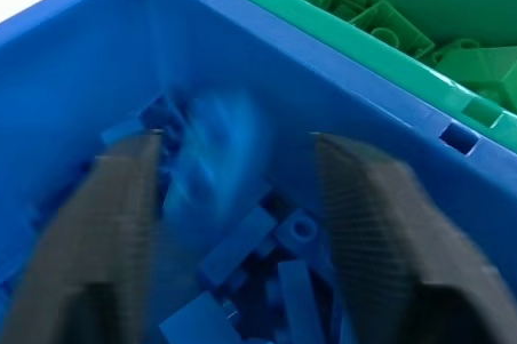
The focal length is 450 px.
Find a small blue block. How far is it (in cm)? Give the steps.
Position in the image: (219, 265)
Edges: (207, 287), (273, 218)
Size in pixels = √((273 - 207)² + (287 - 218)²) = 95 px
Actual size ≈ 3.3 cm
Distance from the camera = focal length · actual size / size in pixels = 450 · 3.3 / 95 = 15.6 cm
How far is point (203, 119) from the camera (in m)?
0.174
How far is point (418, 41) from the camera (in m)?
0.220
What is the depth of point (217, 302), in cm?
14.7
